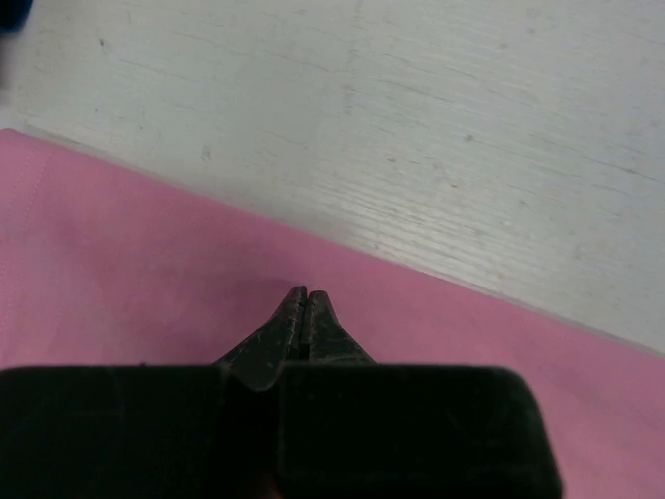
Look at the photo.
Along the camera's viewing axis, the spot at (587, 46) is 17.4 cm out.
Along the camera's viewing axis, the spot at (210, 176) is 17.5 cm out.
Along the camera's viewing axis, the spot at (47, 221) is 17.4 cm out.
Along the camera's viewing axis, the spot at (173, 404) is 3.3 cm out.
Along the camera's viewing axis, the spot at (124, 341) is 17.4 cm out.
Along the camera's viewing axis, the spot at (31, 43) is 17.3 cm out.
